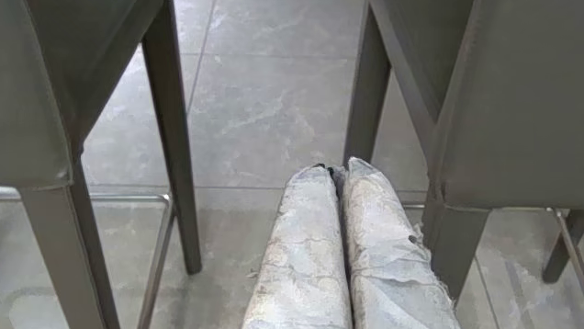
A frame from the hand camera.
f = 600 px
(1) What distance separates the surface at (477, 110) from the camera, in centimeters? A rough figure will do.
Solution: roughly 37 centimeters
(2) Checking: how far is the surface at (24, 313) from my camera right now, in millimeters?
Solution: roughly 958 millimeters
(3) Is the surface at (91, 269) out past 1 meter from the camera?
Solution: no
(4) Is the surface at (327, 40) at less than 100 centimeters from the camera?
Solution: no
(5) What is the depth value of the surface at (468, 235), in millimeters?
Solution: roughly 446 millimeters
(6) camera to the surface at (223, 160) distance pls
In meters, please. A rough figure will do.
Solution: roughly 1.31 meters
